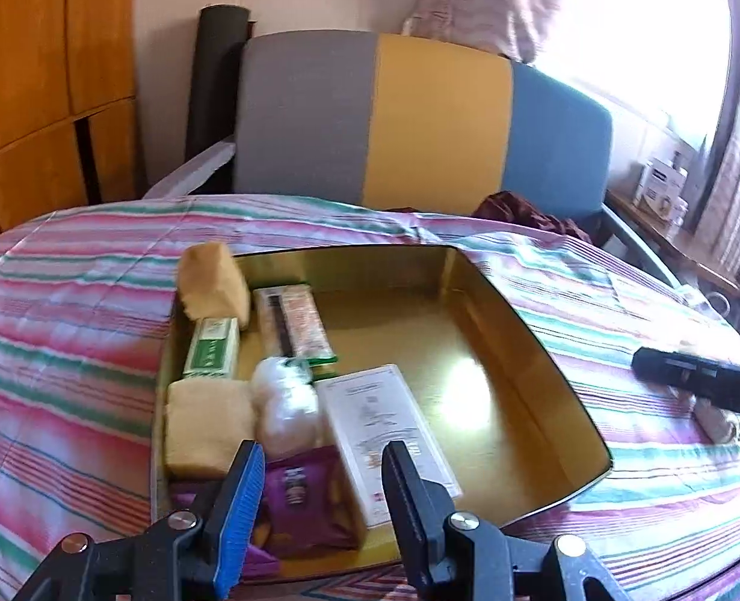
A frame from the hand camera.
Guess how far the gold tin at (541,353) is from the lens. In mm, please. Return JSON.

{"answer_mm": 270}

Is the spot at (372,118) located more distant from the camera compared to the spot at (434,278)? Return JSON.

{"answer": true}

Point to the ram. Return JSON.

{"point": null}

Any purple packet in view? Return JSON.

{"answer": true}

